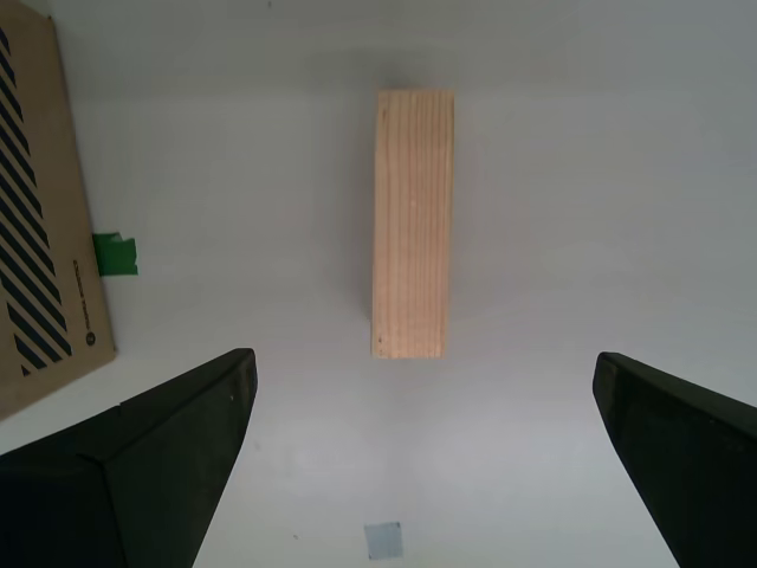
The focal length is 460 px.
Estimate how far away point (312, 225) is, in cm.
27.4
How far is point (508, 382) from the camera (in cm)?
29.1
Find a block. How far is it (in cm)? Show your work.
Location: (414, 118)
Opposite edges: (410, 357), (415, 90)
Apparent size = √((415 − 410)² + (357 − 90)²) = 267 px
True size ≈ 12.3 cm
Depth = focal length × true size / apparent size = 460 × 12.3 / 267 = 21.2 cm
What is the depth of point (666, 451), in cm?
8.2
